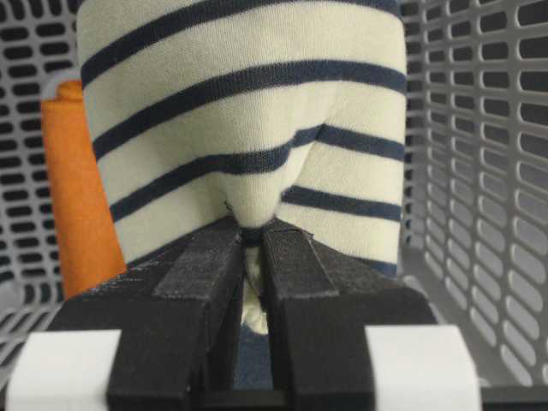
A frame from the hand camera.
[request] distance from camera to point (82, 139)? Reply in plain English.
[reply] The z-distance from the camera to point (82, 139) is 0.333 metres.
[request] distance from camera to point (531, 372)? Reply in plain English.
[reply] The z-distance from the camera to point (531, 372) is 0.307 metres.
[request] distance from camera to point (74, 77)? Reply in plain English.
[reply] The z-distance from the camera to point (74, 77) is 0.347 metres.
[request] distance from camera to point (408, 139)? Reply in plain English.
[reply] The z-distance from the camera to point (408, 139) is 0.454 metres.
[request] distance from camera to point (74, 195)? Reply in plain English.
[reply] The z-distance from the camera to point (74, 195) is 0.343 metres.
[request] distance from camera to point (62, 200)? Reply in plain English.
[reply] The z-distance from the camera to point (62, 200) is 0.345 metres.
